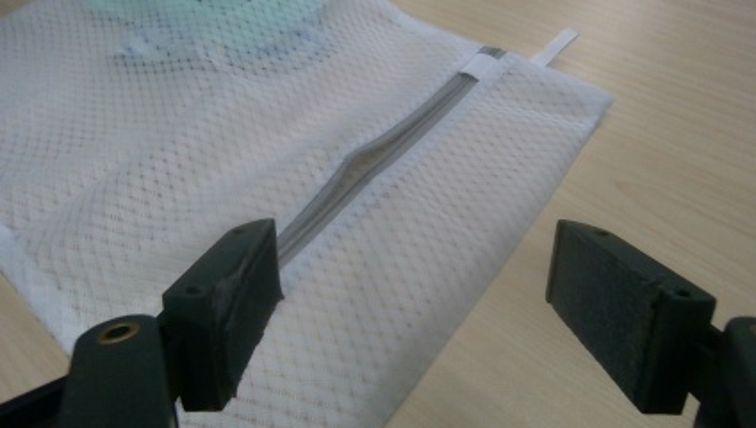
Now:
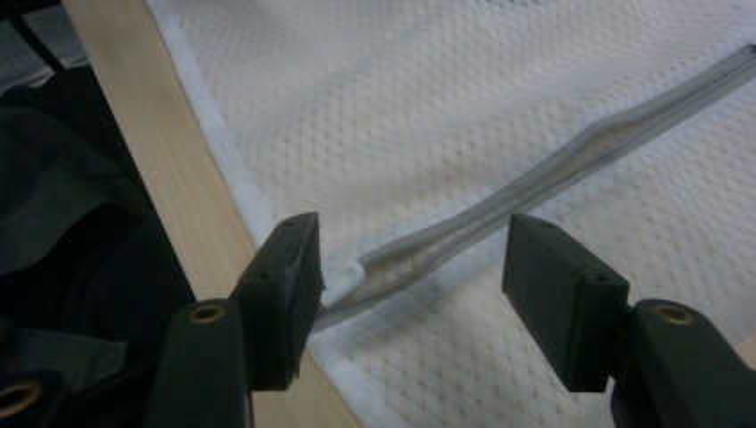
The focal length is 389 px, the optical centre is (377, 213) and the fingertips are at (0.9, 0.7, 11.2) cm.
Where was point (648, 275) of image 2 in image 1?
[404, 262]
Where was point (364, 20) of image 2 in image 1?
[149, 109]
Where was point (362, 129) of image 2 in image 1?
[155, 206]
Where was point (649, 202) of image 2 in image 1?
[400, 206]
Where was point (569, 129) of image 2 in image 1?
[331, 164]
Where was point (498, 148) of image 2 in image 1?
[276, 194]
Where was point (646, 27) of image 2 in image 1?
[387, 72]
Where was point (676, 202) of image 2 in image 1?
[420, 200]
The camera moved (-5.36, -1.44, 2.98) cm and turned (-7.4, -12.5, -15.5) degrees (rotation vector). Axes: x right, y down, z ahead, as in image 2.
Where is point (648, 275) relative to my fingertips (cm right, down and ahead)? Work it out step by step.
Same point in image 1: (404, 262)
Lens distortion: small
Corrected for the turn = (404, 262) rotated by (7.4, 12.5, 15.5) degrees = (482, 230)
Parallax in x = 482 − 648 = -166 px
Pixels from centre = 482 − 377 = 105 px
Depth = (focal length × move right − pixels from centre × move ahead) / parallax = (389 × (-5.36) − 105 × 2.98) / (-166) = (-2085.04 − 312.9) / (-166) = -2397.94 / (-166) = 14.4 cm
Right of the camera = (x − centre x) × depth / focal length = (648 − 377) × 14.4 / 389 = 10.0 cm
Down from the camera = (y − centre y) × depth / focal length = (275 − 213) × 14.4 / 389 = 2.3 cm
Offset = (right, down, depth) − fingertips = (10.0, 2.3, 14.4) − (0.9, 0.7, 11.2) = (9.1, 1.6, 3.2) cm
Between the fingers? no
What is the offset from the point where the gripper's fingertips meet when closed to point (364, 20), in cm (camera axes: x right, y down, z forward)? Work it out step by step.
Same point in image 1: (149, 109)
Lens distortion: small
Corrected for the turn = (149, 109) rotated by (7.4, 12.5, 15.5) degrees = (282, 20)
Parallax in x = 282 − 364 = -82 px
Pixels from centre = 282 − 377 = -95 px
Depth = (focal length × move right − pixels from centre × move ahead) / parallax = (389 × (-5.36) − (-95) × 2.98) / (-82) = (-2085.04 − (-283.1)) / (-82) = -1801.94 / (-82) = 22.0 cm
Right of the camera = (x − centre x) × depth / focal length = (364 − 377) × 22.0 / 389 = -0.7 cm
Down from the camera = (y − centre y) × depth / focal length = (20 − 213) × 22.0 / 389 = -10.9 cm
Offset = (right, down, depth) − fingertips = (-0.7, -10.9, 22.0) − (0.9, 0.7, 11.2) = (-1.6, -11.6, 10.8) cm
Between the fingers? no
